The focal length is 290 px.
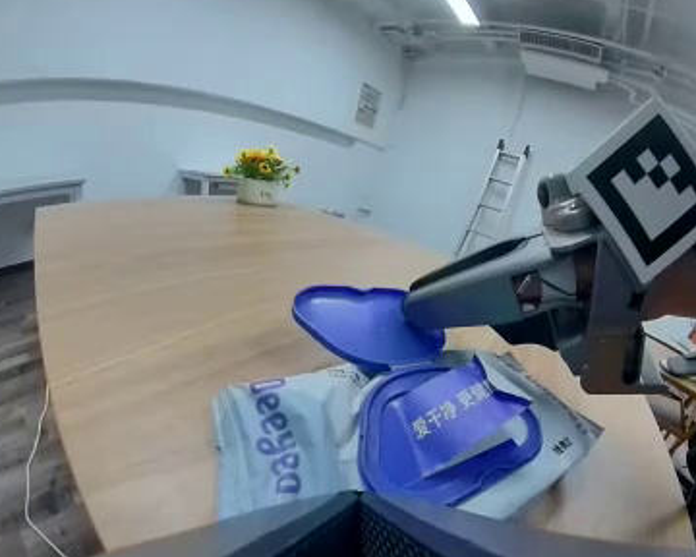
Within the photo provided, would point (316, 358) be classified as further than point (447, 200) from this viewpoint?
No

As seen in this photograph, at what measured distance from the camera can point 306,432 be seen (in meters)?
0.10

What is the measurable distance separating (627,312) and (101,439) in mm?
270

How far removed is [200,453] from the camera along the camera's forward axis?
0.11 m

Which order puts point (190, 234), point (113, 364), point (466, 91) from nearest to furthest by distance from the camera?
point (113, 364), point (190, 234), point (466, 91)

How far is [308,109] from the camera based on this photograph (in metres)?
3.32

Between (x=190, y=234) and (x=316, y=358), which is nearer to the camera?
(x=316, y=358)

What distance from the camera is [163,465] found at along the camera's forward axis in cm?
9.7

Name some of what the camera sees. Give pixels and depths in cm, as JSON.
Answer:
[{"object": "blue sticker", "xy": [451, 426], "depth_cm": 10.8}]

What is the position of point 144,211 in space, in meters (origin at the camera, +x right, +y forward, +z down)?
(-0.448, 0.590, -0.167)

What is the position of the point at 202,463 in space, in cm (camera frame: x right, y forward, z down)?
(-6.5, 10.2, 7.7)

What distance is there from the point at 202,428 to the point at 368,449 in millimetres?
84

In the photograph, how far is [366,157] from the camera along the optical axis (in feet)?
14.20

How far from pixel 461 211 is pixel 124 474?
4264 mm

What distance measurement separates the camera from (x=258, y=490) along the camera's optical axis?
0.09 metres

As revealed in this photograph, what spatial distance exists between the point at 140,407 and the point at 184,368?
0.129 feet

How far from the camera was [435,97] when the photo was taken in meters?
3.98

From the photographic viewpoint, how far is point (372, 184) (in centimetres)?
464.0
